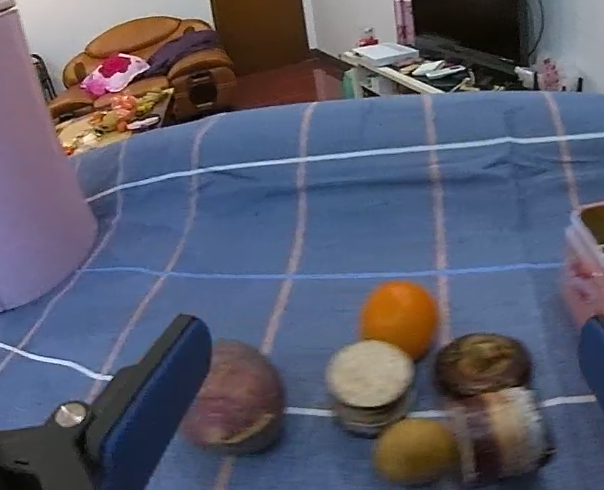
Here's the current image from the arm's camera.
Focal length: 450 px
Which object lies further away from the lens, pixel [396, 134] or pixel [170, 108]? pixel [170, 108]
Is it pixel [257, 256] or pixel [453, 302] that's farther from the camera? pixel [257, 256]
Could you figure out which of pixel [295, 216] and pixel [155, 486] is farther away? pixel [295, 216]
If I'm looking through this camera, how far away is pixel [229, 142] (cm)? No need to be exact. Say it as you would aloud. thirty-three centimetres
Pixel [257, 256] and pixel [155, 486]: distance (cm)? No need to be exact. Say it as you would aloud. sixteen centimetres
